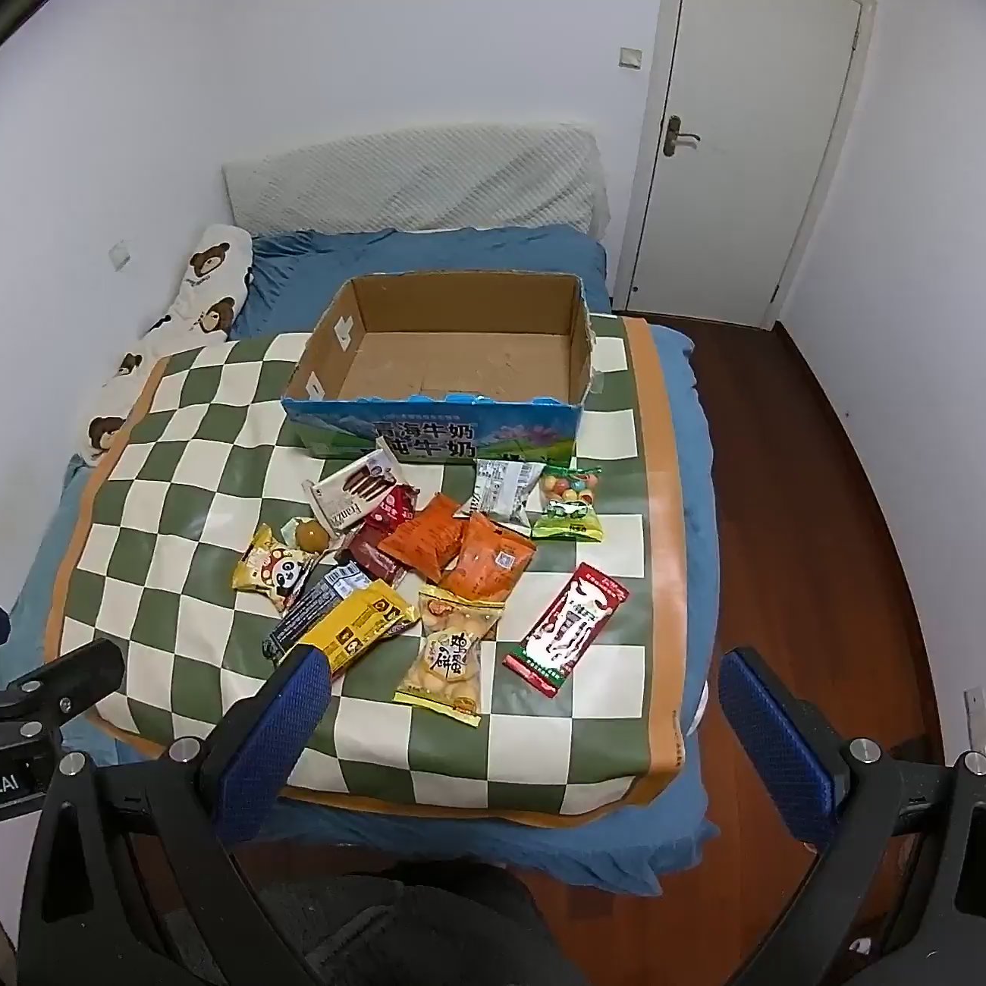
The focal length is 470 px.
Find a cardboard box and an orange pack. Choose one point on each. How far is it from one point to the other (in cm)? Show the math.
Cardboard box: at (452, 364), depth: about 68.2 cm
Orange pack: at (494, 556), depth: about 52.0 cm
Offset in the image plane: about 28.0 cm
Depth offset = 68.2 - 52.0 = 16.2 cm
Straight-line distance = sqrt(offset in the image plane^2 + depth offset^2) = sqrt(28.0^2 + 16.2^2) = 32.3 cm
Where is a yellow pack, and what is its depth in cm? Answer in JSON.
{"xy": [368, 610], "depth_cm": 47.3}
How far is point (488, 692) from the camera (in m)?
0.467
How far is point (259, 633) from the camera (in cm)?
48.1
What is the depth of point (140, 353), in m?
1.118
